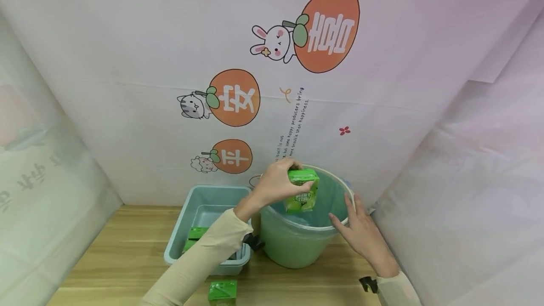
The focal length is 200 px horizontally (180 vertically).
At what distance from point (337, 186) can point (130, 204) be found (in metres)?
0.78

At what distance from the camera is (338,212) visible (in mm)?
619

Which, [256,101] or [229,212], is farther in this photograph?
[256,101]

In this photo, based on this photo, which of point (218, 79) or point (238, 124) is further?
point (238, 124)

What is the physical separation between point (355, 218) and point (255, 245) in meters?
0.25

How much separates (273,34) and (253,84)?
0.12 m

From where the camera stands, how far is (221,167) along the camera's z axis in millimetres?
658

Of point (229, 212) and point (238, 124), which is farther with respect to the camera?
point (238, 124)

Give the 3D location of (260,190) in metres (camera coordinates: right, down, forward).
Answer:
(-0.012, 0.079, 0.374)

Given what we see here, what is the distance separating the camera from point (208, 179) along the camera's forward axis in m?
0.70

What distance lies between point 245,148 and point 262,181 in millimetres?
224

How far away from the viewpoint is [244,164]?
646 mm

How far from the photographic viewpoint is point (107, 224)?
0.70 metres

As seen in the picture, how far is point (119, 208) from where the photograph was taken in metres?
0.77

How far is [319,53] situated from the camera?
430 millimetres

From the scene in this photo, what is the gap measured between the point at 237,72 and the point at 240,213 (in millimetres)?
334

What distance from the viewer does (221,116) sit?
52.1 cm

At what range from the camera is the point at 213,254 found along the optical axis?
34.1cm

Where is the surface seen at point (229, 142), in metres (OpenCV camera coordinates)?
(-0.109, -0.031, 0.588)

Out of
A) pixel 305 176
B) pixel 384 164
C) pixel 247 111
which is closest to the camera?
pixel 305 176

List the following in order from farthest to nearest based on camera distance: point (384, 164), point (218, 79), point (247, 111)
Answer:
point (384, 164) → point (247, 111) → point (218, 79)

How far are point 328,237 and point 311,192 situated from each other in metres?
0.13

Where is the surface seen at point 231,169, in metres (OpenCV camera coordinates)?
(-0.114, 0.062, 0.662)
